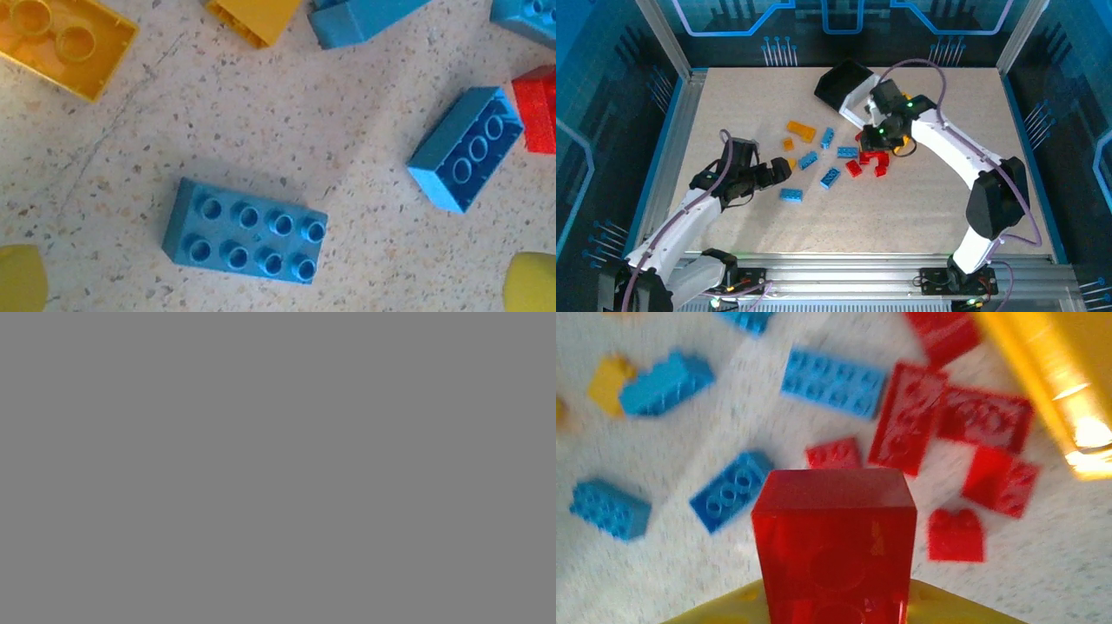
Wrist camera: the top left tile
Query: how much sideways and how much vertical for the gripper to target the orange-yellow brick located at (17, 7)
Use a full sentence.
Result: Pointing the fingers straight at the orange-yellow brick located at (17, 7) calls for a shift of 8.5 cm left and 3.2 cm up.
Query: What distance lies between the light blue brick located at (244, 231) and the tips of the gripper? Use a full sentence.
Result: The gap between the jaw tips and the light blue brick located at (244, 231) is about 9.6 cm.
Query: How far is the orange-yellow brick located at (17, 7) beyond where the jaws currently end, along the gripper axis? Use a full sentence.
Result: In the pointing direction, the distance still to close between the jaws and the orange-yellow brick located at (17, 7) is 8.0 cm.
